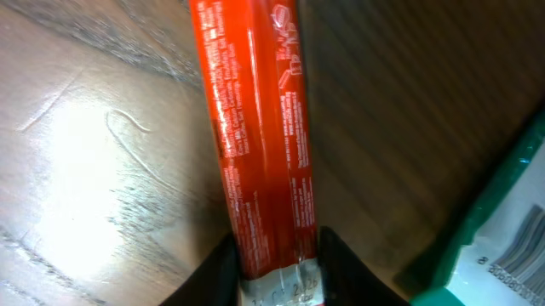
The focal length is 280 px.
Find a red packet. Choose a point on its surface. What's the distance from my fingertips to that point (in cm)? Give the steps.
Where the fingertips would meet: at (269, 253), depth ≈ 9.5 cm
Red packet: at (247, 29), depth ≈ 7.0 cm
Forward = object depth - fingertip depth = 7.0 - 9.5 = -2.5 cm
Right of the fingertips ≈ -0.5 cm
Down from the fingertips ≈ -6.6 cm
Distance = √(forward² + right² + down²) = √((-2.5)² + (-0.5)² + (-6.6)²) = 7.1 cm
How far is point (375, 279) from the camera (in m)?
0.06
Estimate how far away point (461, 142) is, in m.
0.10
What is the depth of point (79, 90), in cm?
7.7
